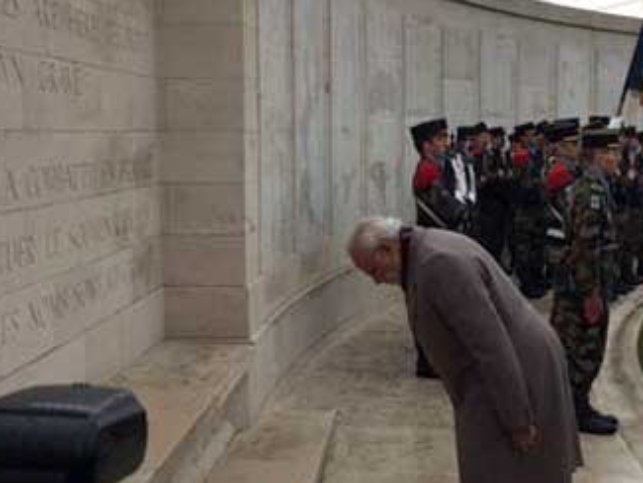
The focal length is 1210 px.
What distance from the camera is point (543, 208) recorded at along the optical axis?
13733 mm

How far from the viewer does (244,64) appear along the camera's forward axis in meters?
7.51

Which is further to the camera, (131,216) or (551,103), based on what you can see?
(551,103)

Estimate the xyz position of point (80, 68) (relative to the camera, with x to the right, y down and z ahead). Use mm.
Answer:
(-1172, -840, 6047)

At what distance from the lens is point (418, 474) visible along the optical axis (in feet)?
21.6

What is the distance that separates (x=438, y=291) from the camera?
14.2 ft

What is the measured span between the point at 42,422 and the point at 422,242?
121 inches

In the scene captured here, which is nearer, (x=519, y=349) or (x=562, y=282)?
(x=519, y=349)

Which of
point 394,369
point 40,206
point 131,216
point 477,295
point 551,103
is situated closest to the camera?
point 477,295

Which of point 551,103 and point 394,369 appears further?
point 551,103

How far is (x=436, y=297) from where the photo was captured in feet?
14.2

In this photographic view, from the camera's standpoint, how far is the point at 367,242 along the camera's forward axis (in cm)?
448

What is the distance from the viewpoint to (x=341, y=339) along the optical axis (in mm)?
10777

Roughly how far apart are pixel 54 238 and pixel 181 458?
1.16 metres

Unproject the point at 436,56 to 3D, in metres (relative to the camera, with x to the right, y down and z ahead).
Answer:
(1.39, -2.24, 14.76)

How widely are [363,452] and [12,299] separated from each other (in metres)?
2.66

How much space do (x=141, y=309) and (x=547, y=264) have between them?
7520 millimetres

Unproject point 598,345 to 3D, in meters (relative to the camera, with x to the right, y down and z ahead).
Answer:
(1.74, 0.65, 7.51)

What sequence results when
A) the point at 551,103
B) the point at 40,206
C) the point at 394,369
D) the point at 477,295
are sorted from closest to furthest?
the point at 477,295 < the point at 40,206 < the point at 394,369 < the point at 551,103

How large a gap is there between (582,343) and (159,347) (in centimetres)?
263

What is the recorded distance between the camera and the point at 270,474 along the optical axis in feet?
20.2

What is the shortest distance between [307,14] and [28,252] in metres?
4.99

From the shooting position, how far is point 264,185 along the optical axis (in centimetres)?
824
